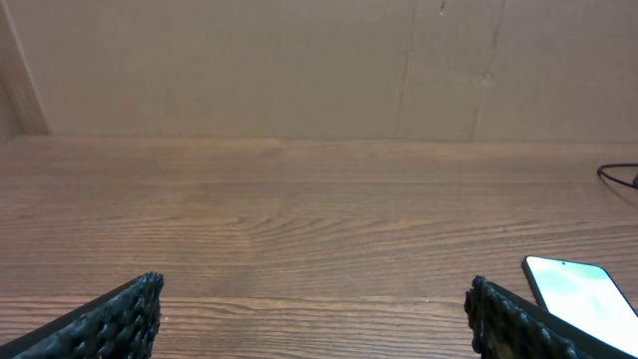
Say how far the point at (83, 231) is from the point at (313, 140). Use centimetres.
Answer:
About 38.0 cm
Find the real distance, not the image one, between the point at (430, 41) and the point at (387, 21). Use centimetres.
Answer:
About 8.1 cm
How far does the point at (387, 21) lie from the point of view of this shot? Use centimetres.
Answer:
About 52.7 cm
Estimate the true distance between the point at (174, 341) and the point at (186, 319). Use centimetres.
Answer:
About 2.0 cm
